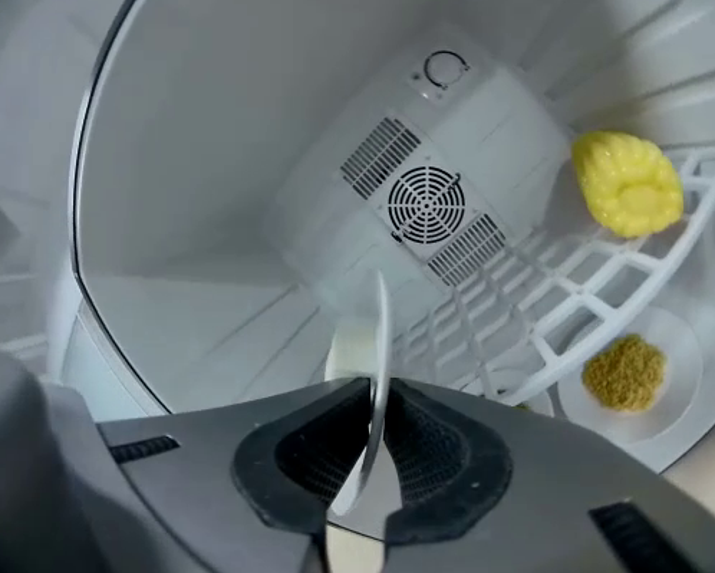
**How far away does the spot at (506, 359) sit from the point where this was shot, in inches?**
Approximately 4.0 inches

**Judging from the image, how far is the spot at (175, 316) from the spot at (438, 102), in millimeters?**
Approximately 306 millimeters

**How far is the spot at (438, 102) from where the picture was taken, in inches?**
Approximately 6.6 inches

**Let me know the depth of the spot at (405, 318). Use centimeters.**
Approximately 26.5 centimeters

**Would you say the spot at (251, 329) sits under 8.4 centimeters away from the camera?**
No

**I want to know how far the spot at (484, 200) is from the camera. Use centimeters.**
Approximately 19.2 centimeters

